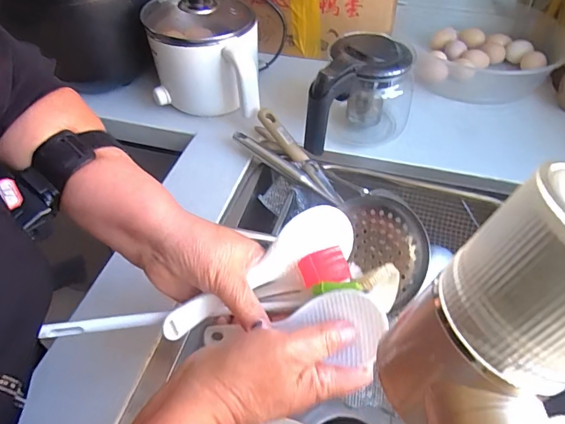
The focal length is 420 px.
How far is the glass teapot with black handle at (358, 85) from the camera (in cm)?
57.7
